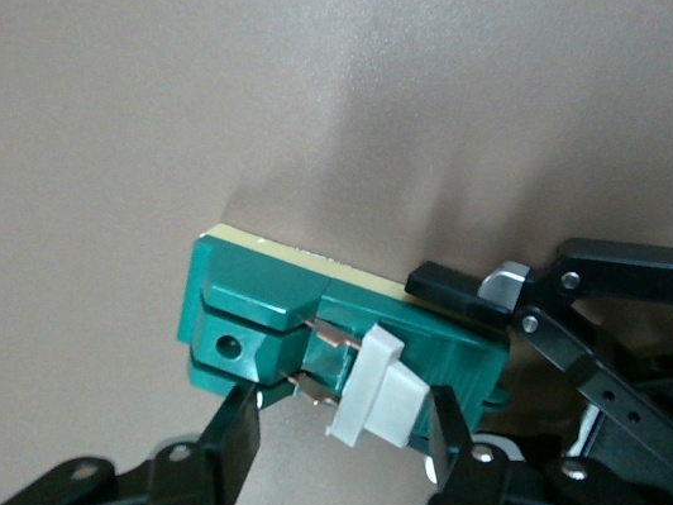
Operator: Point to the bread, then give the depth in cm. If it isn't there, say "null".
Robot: null
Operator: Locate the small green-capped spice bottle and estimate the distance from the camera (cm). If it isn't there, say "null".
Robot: null
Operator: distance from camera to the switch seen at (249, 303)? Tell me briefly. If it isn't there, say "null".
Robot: Close to 15.4 cm.
